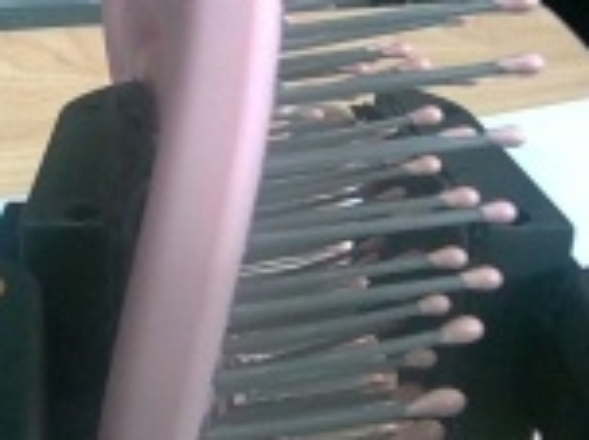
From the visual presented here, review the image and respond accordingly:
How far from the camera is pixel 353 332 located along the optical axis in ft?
0.26

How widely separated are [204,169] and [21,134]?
0.29 m

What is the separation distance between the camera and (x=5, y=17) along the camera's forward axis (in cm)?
116.4

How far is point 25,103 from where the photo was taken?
0.34 m

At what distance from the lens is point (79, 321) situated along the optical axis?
3.11 inches

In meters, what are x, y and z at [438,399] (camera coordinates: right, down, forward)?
(0.013, 0.016, 0.082)

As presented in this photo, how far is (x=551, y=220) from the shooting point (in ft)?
0.27

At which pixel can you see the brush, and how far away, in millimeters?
[193,204], 61 millimeters

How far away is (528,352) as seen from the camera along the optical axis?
84mm

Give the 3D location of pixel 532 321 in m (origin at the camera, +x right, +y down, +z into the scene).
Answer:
(0.021, 0.009, 0.083)

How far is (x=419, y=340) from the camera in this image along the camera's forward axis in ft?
0.26

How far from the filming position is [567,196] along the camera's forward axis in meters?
0.44
